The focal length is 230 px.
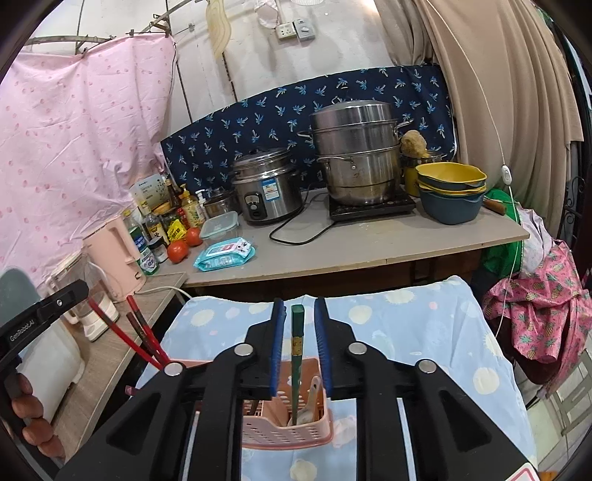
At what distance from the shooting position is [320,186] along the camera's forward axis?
1.080 m

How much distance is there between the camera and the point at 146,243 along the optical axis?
2.398ft

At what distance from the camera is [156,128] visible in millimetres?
913

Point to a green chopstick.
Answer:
[296,352]

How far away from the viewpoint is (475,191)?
0.472 metres

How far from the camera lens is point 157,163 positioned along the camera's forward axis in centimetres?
101.9

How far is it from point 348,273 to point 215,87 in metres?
1.108

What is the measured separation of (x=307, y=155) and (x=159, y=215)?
0.729m

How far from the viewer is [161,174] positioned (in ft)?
3.498

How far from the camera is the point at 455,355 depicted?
27.6 cm

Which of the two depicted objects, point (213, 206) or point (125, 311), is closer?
point (125, 311)

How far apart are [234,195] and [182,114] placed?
60.7 centimetres

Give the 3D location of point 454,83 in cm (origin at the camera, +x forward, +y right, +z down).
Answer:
(57.4, 63.4, -66.7)

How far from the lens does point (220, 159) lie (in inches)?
40.77

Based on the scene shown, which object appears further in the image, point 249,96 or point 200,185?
point 200,185

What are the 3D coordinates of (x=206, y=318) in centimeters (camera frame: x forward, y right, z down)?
(49.4, -21.5, 16.6)

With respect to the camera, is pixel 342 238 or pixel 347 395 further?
pixel 342 238

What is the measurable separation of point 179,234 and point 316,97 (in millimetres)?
834
